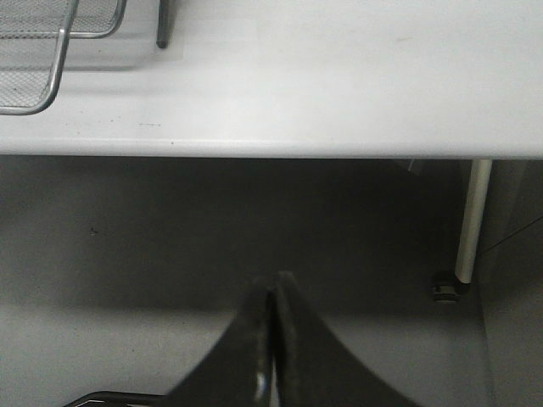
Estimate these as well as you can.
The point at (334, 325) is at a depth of 102.8cm.
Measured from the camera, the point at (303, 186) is 116.2cm away.
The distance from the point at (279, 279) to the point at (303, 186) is 106.1cm.
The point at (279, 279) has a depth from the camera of 10.6cm.
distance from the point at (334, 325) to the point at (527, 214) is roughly 51.8cm
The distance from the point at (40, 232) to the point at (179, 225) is 39.9cm.
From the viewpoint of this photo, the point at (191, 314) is 108.2cm away.
